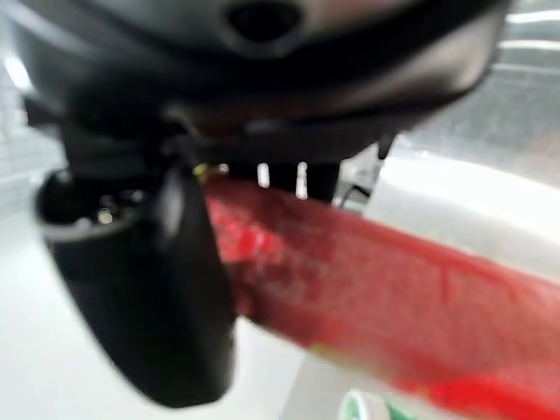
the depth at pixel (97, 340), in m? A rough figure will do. 0.06 m
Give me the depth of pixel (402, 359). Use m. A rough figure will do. 0.08 m
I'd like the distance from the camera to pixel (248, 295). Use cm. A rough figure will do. 9 cm
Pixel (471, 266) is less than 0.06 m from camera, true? No
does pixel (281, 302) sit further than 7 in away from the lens No
